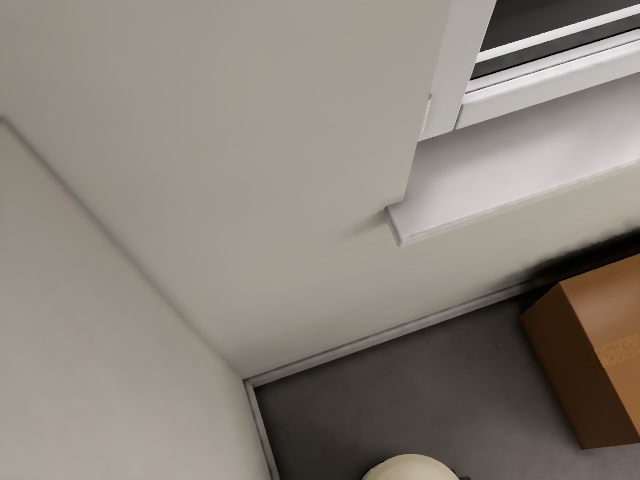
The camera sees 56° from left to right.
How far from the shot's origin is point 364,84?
58.0cm

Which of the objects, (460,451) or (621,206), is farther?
(460,451)

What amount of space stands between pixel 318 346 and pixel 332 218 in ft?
2.665

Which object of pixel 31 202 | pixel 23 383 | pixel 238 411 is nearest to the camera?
pixel 23 383

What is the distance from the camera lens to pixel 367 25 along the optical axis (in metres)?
0.504

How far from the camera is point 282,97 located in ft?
1.819

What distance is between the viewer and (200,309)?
1010mm

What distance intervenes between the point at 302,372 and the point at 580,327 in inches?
30.43

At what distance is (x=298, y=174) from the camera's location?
0.699 meters

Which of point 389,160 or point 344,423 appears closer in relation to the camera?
point 389,160

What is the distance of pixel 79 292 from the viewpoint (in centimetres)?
50.7

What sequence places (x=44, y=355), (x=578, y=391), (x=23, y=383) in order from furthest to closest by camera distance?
(x=578, y=391) > (x=44, y=355) > (x=23, y=383)

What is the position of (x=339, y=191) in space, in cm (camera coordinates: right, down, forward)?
(2.5, -6.3, 77.7)

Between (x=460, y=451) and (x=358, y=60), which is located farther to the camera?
(x=460, y=451)

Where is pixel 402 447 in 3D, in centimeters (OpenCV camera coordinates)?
(23.2, 58.3, 167.3)

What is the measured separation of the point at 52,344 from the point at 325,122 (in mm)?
341

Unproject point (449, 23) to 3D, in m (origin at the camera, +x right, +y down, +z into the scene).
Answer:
(0.140, -0.234, 0.643)

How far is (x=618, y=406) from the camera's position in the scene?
4.527ft

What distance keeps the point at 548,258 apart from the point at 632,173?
46.7 centimetres

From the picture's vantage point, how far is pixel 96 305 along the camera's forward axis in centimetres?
54.3

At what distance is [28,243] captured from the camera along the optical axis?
0.430 metres

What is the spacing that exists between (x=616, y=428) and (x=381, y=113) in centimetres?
117.0

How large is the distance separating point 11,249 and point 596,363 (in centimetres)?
136.4
